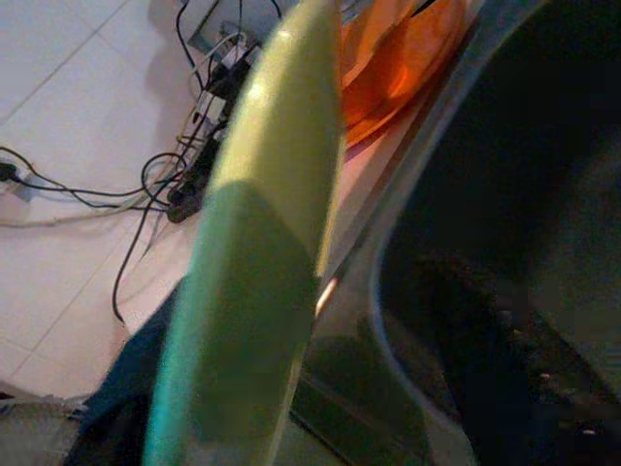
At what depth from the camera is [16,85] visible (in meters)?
0.683

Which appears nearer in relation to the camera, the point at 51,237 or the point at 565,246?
the point at 565,246

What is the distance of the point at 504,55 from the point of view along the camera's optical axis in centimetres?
32.4

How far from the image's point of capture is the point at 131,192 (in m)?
0.772

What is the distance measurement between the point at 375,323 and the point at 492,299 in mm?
162

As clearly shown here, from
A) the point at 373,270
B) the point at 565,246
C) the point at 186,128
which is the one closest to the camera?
the point at 373,270

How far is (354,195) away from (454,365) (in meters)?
0.255

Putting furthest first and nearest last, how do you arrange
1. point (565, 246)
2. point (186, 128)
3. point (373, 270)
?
point (186, 128)
point (565, 246)
point (373, 270)

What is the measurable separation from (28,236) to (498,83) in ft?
2.499

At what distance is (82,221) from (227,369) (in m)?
0.787

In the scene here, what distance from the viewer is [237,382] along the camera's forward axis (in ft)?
0.224

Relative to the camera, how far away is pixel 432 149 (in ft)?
1.002

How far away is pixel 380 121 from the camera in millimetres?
365

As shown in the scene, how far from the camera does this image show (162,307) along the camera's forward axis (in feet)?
0.284

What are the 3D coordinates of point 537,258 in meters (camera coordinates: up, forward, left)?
(-0.028, 0.340, -0.198)

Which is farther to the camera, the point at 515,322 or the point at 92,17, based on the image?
the point at 92,17

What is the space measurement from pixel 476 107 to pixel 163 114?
671 millimetres

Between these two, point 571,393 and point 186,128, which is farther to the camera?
point 186,128

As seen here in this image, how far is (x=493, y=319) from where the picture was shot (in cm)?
7.0

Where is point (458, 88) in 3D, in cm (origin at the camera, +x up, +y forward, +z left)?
(11.5, 32.4, -12.3)

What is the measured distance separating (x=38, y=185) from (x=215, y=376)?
2.584ft

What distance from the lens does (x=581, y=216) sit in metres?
0.347

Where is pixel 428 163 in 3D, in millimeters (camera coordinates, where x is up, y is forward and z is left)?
(49, 302, -91)
